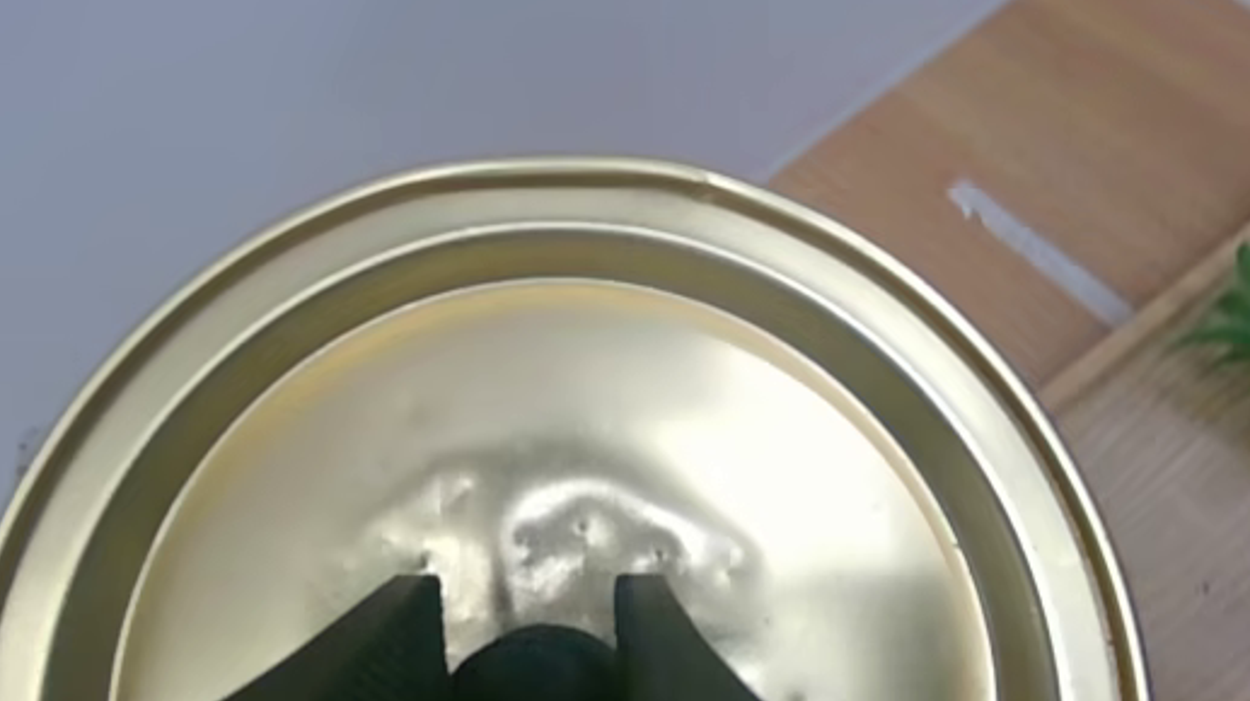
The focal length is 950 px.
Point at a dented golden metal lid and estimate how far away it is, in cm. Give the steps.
Location: (525, 380)
Edge pixels: (40, 457), (1123, 588)
Size in pixels = √((1123 - 40)² + (588 - 457)²) = 1091 px
True size ≈ 16.6 cm
Depth = focal length × true size / size in pixels = 950 × 16.6 / 1091 = 14.5 cm
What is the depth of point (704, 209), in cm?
15.6
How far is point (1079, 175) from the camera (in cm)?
38.4
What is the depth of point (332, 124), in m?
0.303
